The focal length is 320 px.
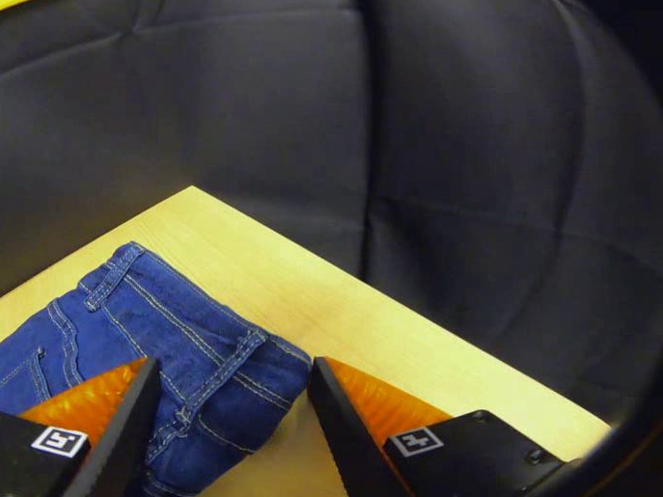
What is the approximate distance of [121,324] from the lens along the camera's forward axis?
0.142 meters

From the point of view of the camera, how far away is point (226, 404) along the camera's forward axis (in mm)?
121

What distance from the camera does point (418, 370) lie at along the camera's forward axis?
0.537ft

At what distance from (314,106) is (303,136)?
44mm

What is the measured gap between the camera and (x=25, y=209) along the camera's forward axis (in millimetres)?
182

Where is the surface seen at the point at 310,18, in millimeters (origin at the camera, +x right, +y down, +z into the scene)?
(8, -288, 261)

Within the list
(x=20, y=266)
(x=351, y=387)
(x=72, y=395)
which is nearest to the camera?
(x=72, y=395)

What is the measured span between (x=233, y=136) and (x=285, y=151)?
0.067 meters

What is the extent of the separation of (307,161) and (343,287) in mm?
224

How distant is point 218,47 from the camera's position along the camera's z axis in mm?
241

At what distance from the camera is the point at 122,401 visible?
0.264 ft

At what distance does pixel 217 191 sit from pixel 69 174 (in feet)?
0.578

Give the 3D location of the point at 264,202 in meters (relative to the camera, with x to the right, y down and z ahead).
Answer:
(-0.082, -0.066, 0.375)

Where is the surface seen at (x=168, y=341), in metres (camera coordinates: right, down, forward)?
(-0.083, 0.058, 0.140)

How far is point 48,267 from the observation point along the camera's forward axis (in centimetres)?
23.2

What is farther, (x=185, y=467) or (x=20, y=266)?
(x=20, y=266)

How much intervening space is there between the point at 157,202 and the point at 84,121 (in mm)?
141

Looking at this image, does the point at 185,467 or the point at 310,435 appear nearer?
the point at 185,467

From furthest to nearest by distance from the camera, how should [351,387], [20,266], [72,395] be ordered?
[20,266] → [351,387] → [72,395]

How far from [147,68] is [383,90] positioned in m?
0.272

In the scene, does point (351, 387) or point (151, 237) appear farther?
point (151, 237)

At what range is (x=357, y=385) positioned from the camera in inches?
4.72

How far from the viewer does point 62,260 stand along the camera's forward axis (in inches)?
9.46
